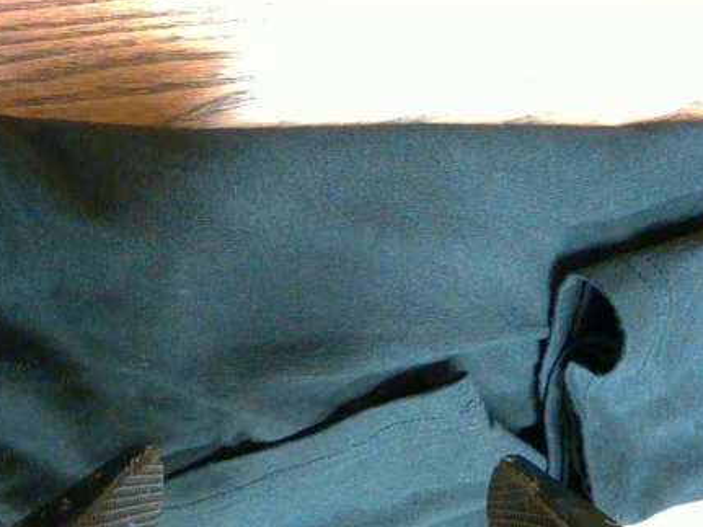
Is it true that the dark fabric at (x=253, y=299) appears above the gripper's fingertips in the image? Yes.
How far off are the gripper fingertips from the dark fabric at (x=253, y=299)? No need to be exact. The dark fabric at (x=253, y=299) is 0.09 metres away.
